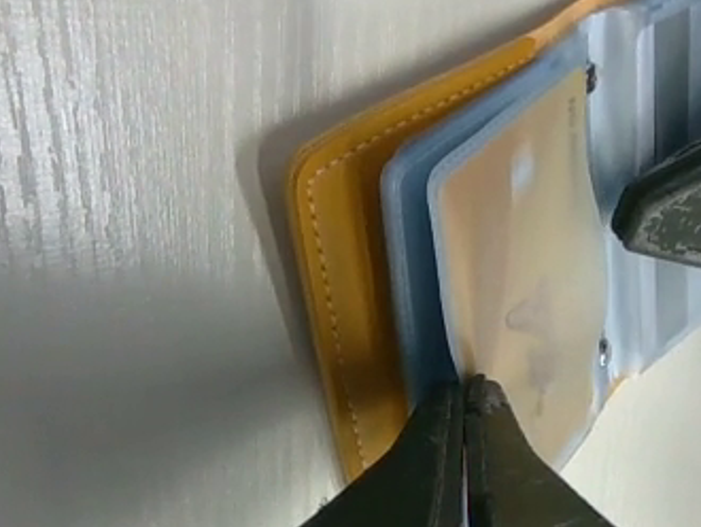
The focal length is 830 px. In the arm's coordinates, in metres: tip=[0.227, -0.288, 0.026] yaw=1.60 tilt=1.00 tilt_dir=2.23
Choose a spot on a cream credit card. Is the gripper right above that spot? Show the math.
Cream credit card: at (517, 264)
Going straight down, the gripper lands at: (405, 378)
Error right in the image ≈ 0.018 m
Error up in the image ≈ 0.020 m
Image right, in the arm's axes = (cos(yaw), sin(yaw)) = (cos(1.60), sin(1.60)) = (-0.029, 1.000)
Image up, in the arm's axes = (-sin(yaw), cos(yaw)) = (-1.000, -0.029)
Move = error right × image right + error up × image up = 0.018 × (-0.029, 1.000) + 0.020 × (-1.000, -0.029) = (-0.021, 0.017) m
New position = tip + move = (0.227, -0.288) + (-0.021, 0.017) = (0.206, -0.271) m
Length of the move = √((-0.021)² + 0.017²) = 0.027 m
Lined up (within 0.02 m)? 0.027 ≥ 0.02, so no
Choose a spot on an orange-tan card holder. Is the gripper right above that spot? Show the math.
Orange-tan card holder: at (340, 264)
Going straight down, the gripper lands at: (405, 378)
Error right in the image ≈ -0.018 m
Error up in the image ≈ 0.029 m
Image right, in the arm's axes = (cos(yaw), sin(yaw)) = (cos(1.60), sin(1.60)) = (-0.029, 1.000)
Image up, in the arm's axes = (-sin(yaw), cos(yaw)) = (-1.000, -0.029)
Move = error right × image right + error up × image up = -0.018 × (-0.029, 1.000) + 0.029 × (-1.000, -0.029) = (-0.028, -0.019) m
New position = tip + move = (0.227, -0.288) + (-0.028, -0.019) = (0.199, -0.307) m
Length of the move = √((-0.028)² + (-0.019)²) = 0.034 m
Lined up (within 0.02 m)? 0.034 ≥ 0.02, so no
